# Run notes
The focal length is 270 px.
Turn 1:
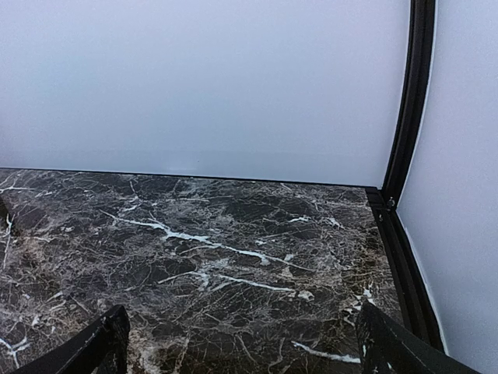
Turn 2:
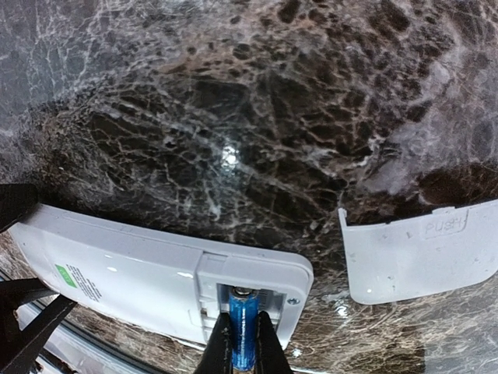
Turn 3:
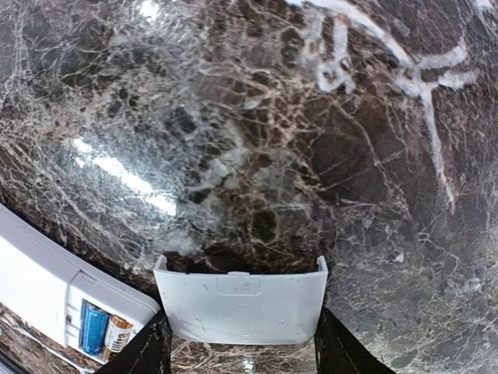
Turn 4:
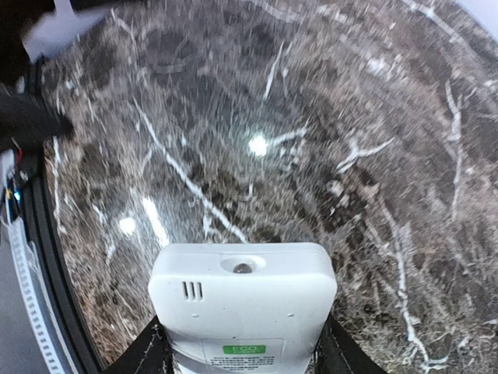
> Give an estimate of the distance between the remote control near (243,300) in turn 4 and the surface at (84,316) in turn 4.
Roughly 0.303 metres
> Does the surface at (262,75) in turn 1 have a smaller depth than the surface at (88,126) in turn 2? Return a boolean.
False
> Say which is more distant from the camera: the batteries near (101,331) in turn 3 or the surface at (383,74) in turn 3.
The batteries near (101,331) in turn 3
